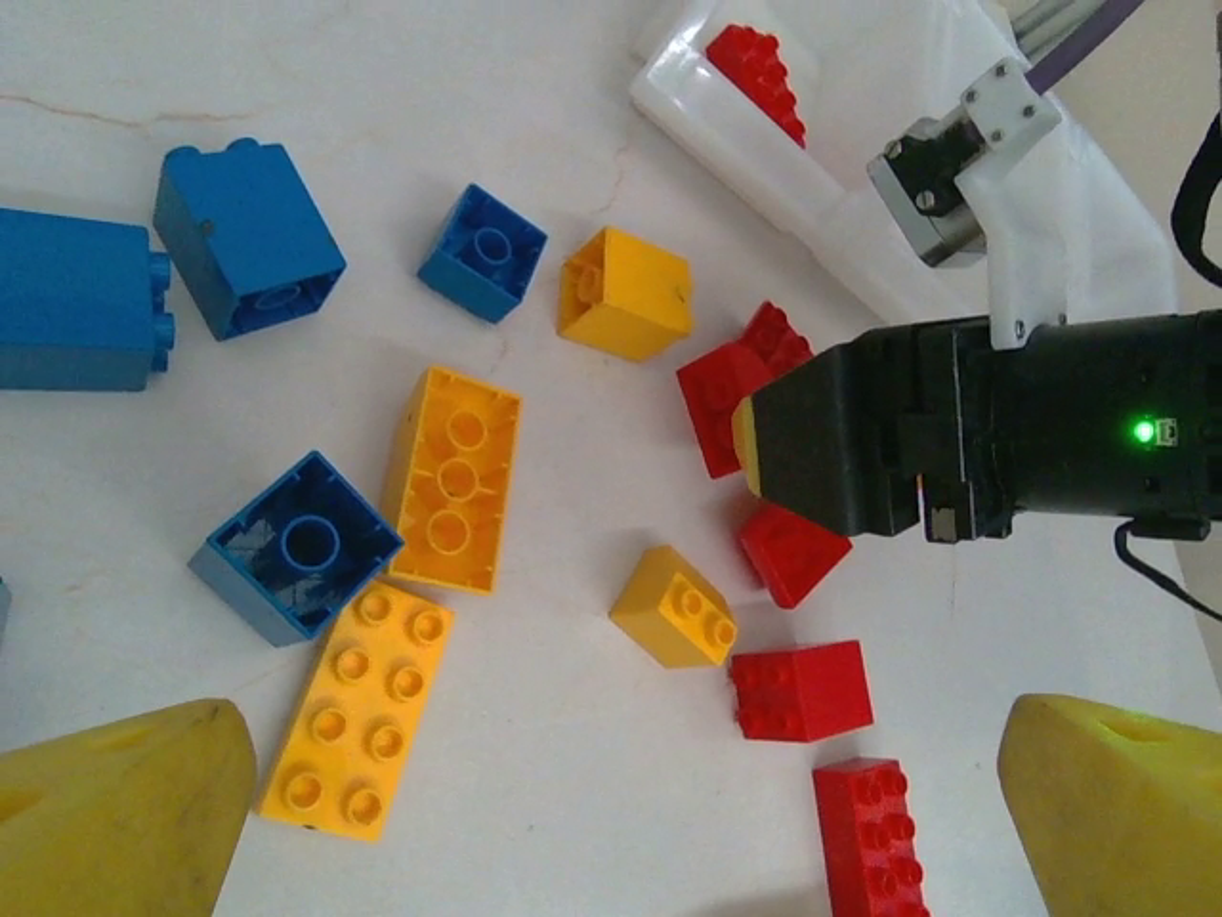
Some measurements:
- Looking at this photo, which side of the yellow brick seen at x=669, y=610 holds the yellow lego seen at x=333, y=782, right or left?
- left
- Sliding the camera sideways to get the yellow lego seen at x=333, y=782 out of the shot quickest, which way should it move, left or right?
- right
